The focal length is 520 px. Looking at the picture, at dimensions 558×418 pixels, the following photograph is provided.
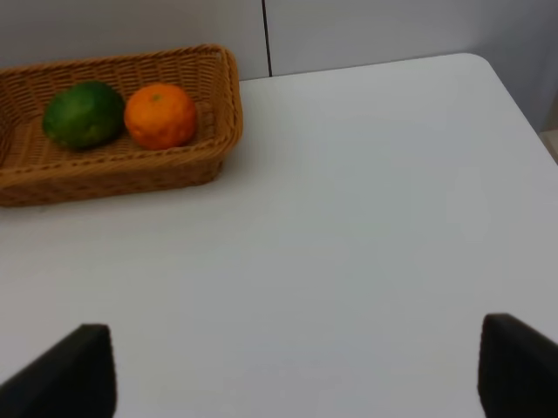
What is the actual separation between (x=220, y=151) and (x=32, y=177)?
0.172 meters

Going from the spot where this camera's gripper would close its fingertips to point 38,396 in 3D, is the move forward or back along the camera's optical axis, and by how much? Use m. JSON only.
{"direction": "back", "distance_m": 0.030}

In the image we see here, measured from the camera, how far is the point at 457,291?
43.5cm

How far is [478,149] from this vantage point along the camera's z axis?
0.556 metres

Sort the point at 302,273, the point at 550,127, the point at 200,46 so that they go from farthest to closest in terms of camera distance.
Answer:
the point at 550,127, the point at 200,46, the point at 302,273

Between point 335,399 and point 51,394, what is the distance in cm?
31.6

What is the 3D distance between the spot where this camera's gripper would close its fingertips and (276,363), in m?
0.297

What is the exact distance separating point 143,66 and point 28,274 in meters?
0.281

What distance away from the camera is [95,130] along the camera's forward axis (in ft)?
1.849

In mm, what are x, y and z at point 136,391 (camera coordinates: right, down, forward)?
(-106, 135, 400)

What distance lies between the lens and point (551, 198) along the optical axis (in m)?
0.497

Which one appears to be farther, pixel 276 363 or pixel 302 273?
pixel 302 273

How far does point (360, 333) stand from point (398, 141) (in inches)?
9.69

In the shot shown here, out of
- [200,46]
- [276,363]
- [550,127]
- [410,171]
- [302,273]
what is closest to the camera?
[276,363]

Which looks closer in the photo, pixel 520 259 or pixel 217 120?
pixel 520 259

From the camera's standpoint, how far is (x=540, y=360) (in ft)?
0.310

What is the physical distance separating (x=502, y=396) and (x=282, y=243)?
38.2 centimetres

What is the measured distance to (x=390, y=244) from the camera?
47.6 cm

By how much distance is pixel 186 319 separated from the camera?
1.446ft

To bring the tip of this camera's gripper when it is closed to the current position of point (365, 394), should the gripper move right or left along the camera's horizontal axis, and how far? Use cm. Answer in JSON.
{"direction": "right", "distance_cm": 5.9}

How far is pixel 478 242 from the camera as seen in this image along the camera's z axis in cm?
46.8

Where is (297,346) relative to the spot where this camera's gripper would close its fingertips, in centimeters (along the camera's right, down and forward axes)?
(1.1, 7.5, 29.3)

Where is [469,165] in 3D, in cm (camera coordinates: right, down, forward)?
(19.6, -4.7, 53.9)

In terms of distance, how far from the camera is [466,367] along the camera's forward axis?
1.276 ft

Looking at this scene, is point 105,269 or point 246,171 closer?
point 105,269

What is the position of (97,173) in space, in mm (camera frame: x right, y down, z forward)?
(-168, -36, 492)

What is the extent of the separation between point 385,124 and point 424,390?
31.7 cm
